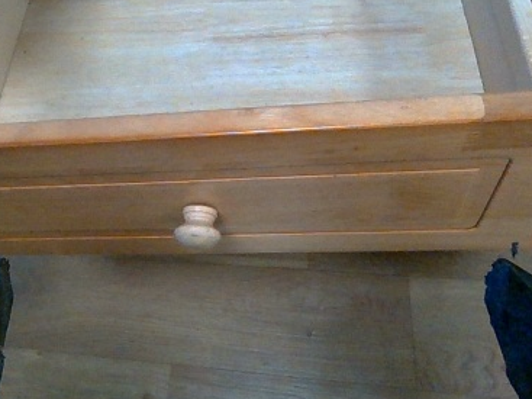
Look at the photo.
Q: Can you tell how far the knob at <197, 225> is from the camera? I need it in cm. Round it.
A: 30 centimetres
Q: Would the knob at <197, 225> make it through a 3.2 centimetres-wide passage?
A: yes
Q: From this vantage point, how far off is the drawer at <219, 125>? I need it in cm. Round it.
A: 25 centimetres
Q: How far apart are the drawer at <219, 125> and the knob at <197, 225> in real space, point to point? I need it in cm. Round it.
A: 8 centimetres
